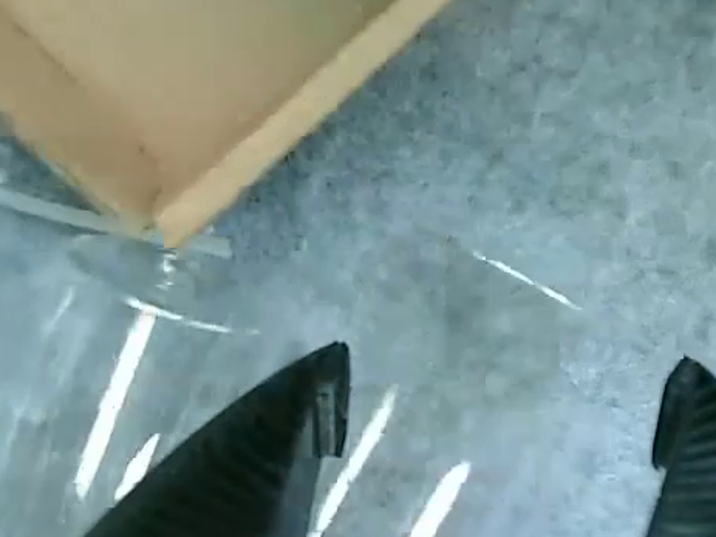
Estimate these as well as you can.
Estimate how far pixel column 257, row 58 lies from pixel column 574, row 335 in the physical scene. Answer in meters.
roughly 0.092 meters
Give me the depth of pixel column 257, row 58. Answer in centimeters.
Around 14.4 centimeters.
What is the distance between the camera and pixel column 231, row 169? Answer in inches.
About 4.1 inches.
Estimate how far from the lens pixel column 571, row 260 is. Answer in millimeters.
It's roughly 154 millimeters from the lens.
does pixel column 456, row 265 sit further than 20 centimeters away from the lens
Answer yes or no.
No.
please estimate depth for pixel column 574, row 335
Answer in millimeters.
157 millimeters, roughly.
